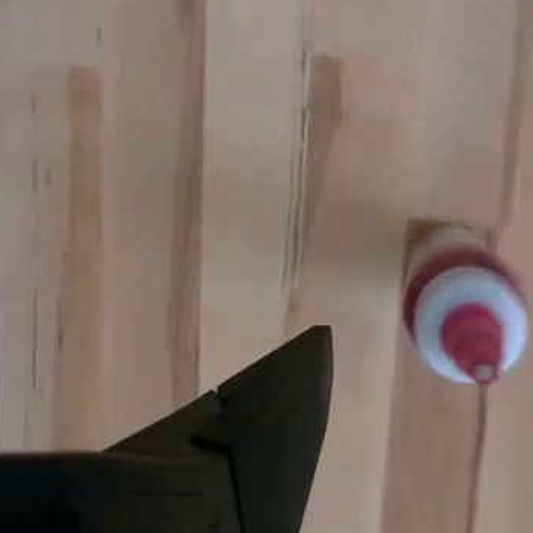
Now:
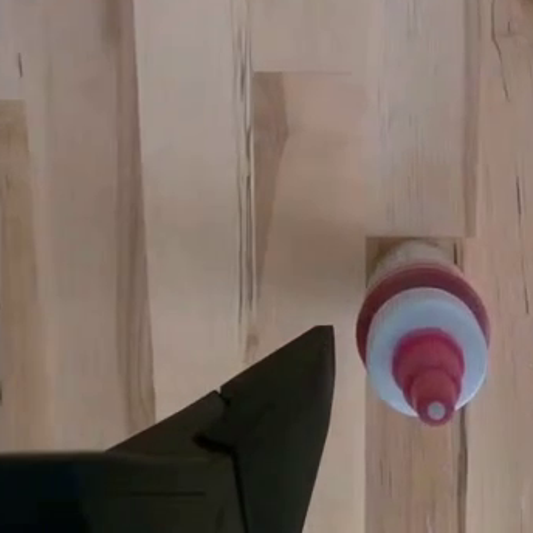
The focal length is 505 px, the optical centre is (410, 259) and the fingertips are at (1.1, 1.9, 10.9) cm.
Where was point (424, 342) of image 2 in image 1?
[471, 314]
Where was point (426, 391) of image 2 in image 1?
[474, 355]
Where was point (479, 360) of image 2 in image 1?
[519, 334]
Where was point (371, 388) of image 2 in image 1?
[416, 355]
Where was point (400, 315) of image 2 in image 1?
[449, 289]
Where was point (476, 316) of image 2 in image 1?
[516, 296]
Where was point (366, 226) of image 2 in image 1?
[409, 209]
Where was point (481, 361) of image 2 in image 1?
[520, 335]
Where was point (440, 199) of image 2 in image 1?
[480, 188]
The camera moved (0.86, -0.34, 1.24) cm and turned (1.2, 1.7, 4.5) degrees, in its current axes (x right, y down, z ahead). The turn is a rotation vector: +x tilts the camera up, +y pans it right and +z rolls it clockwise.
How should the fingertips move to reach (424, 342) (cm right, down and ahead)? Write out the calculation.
Same point in image 1: (471, 314)
Lens distortion: small
With the camera's turn undone = (471, 314) rotated by (-1.2, -1.7, -4.5) degrees = (461, 320)
Disparity in x = 461 − 424 = 37 px
Pixels from centre = 461 − 410 = 51 px
Depth = (focal length × move right − pixels from centre × move ahead) / disparity = (505 × 0.86 − 51 × 1.24) / 37 = (434.3 − 63.24) / 37 = 371.06 / 37 = 10.0 cm
Right of the camera = (x − centre x) × depth / focal length = (424 − 410) × 10.0 / 505 = 0.3 cm
Down from the camera = (y − centre y) × depth / focal length = (342 − 259) × 10.0 / 505 = 1.6 cm
From the fingertips = (right, down, depth) − fingertips = (0.3, 1.6, 10.0) − (1.1, 1.9, 10.9) = (-0.8, -0.3, -0.9) cm
If I closed now, would that point be between the fingertips? yes
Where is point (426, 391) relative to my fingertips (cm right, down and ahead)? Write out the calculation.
Same point in image 1: (474, 355)
Lens distortion: small
With the camera's turn undone = (474, 355) rotated by (-1.2, -1.7, -4.5) degrees = (467, 361)
Disparity in x = 467 − 426 = 41 px
Pixels from centre = 467 − 410 = 57 px
Depth = (focal length × move right − pixels from centre × move ahead) / disparity = (505 × 0.86 − 57 × 1.24) / 41 = (434.3 − 70.68) / 41 = 363.62 / 41 = 8.9 cm
Right of the camera = (x − centre x) × depth / focal length = (426 − 410) × 8.9 / 505 = 0.3 cm
Down from the camera = (y − centre y) × depth / focal length = (391 − 259) × 8.9 / 505 = 2.3 cm
From the fingertips = (right, down, depth) − fingertips = (0.3, 2.3, 8.9) − (1.1, 1.9, 10.9) = (-0.8, 0.4, -2.0) cm
If I closed now, would that point be between the fingertips? yes
